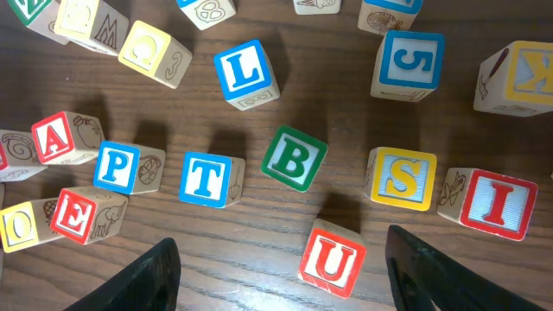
(1) Scanning the photo from its left edge to its right, does the centre come after or before the red-framed cube at (67, 134)?
Solution: After
(2) If a flashlight at the red-framed cube at (67, 134) were aimed straight at the yellow block at (403, 167), which way across the photo would its beam point, right or left?
Solution: Right
